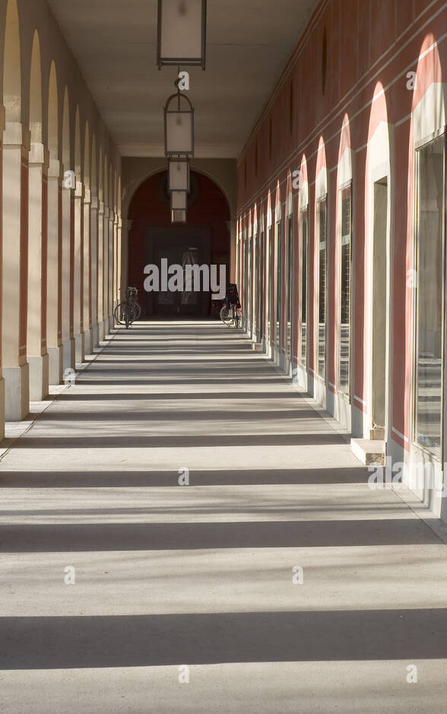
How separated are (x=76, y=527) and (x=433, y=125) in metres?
3.63

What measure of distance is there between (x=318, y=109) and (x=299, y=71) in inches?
112

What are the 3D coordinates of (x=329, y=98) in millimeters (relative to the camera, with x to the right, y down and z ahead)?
(1302, -3172, 15089)

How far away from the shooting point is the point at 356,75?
12723 mm

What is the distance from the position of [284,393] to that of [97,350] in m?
10.0

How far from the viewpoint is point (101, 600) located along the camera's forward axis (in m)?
5.96

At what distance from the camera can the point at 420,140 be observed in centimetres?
902

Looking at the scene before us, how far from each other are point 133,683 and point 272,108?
20.8 metres

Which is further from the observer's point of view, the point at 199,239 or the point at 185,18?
the point at 199,239

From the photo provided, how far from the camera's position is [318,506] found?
8.53m

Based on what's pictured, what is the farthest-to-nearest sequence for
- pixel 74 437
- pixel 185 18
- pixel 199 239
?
pixel 199 239
pixel 74 437
pixel 185 18

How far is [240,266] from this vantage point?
38.7m

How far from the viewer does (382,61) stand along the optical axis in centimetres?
1091

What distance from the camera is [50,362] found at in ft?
58.7

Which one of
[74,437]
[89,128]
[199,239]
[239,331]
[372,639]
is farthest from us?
[199,239]

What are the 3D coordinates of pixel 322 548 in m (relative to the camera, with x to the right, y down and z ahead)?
(0.57, 1.11, 7.22)

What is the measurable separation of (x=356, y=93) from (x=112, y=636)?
27.8 ft

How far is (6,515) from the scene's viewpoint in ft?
26.5

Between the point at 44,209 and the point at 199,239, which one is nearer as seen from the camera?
the point at 44,209

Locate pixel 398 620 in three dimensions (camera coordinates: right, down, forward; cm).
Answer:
(79, 119, 567)

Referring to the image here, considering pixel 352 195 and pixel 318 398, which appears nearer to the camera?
pixel 352 195

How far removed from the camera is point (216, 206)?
45569mm

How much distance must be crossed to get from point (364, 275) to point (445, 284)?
4106 mm
